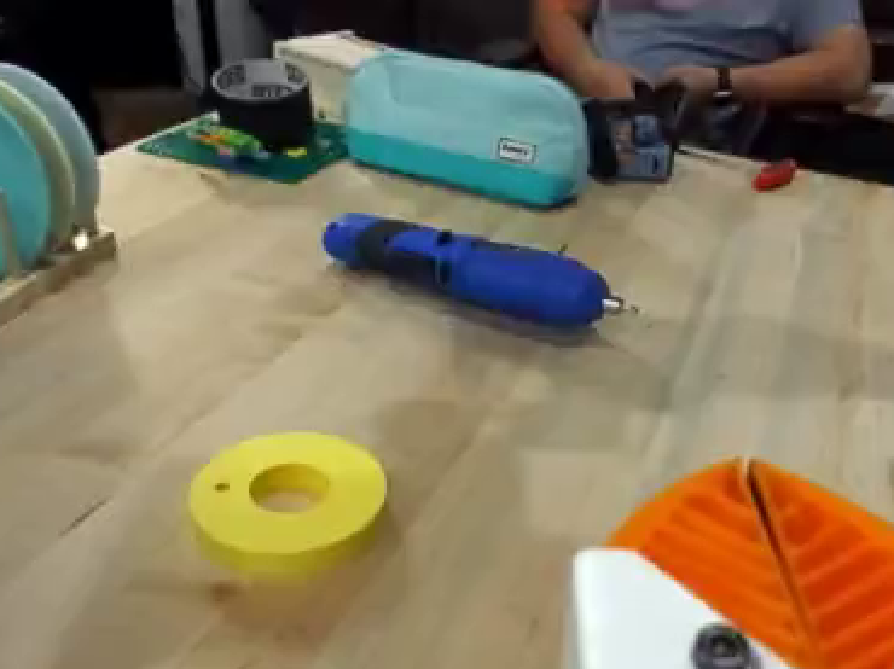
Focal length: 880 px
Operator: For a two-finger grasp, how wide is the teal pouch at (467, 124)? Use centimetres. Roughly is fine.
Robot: It measures about 11cm.
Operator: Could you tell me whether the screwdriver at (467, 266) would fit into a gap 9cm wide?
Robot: Yes.
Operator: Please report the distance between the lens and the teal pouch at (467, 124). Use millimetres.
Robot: 761mm from the camera.
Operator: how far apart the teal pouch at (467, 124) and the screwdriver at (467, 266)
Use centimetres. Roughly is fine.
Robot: Close to 24cm.
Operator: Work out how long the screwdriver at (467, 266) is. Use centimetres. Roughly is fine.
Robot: 21cm, roughly.
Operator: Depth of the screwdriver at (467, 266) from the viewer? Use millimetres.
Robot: 582mm, roughly.
